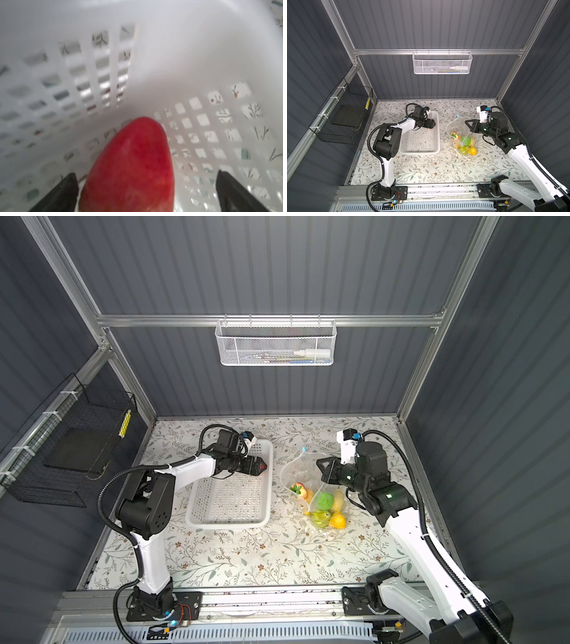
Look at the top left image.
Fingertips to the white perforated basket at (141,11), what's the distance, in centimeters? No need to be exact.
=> 9 centimeters, roughly.
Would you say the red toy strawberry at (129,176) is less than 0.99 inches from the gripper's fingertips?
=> Yes.
